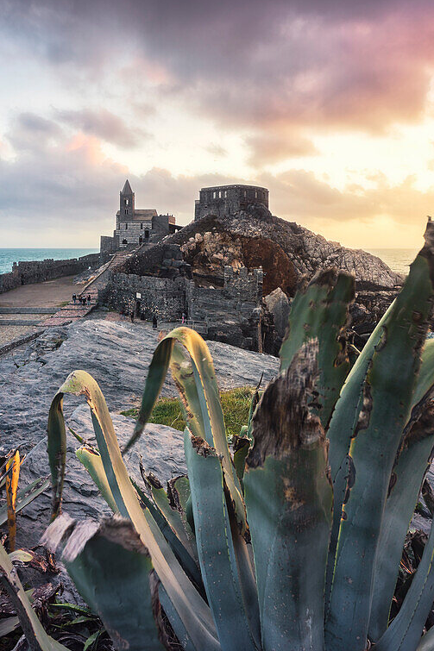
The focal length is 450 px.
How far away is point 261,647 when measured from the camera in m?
1.12

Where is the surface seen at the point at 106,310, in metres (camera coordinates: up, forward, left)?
(0.85, 26.35, 6.63)

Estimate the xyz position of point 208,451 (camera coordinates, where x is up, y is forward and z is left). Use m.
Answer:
(-0.34, 1.19, 0.02)

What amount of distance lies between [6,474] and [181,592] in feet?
2.03

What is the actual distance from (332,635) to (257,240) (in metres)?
36.9

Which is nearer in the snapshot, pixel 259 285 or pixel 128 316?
pixel 259 285

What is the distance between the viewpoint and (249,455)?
773 millimetres

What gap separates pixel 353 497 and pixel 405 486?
31cm

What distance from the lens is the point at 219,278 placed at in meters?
30.6

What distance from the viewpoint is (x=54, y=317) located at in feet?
78.7

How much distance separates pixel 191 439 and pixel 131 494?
0.27 metres

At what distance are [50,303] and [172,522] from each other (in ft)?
107

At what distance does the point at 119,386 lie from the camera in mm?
5531

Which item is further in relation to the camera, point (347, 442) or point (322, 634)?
point (347, 442)

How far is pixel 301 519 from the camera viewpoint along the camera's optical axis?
2.60ft

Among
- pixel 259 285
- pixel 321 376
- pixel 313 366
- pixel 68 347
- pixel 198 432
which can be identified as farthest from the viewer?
pixel 259 285

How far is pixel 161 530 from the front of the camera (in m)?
1.50

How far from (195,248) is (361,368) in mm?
33807

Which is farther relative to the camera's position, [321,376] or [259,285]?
[259,285]

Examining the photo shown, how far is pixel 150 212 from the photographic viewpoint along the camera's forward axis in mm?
57905

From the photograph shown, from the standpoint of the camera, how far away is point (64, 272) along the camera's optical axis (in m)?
49.4

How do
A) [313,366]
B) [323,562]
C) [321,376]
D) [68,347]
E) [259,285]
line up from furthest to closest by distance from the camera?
[259,285] → [68,347] → [321,376] → [323,562] → [313,366]

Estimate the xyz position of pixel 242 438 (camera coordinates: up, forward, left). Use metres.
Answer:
(-0.43, 1.69, -0.10)
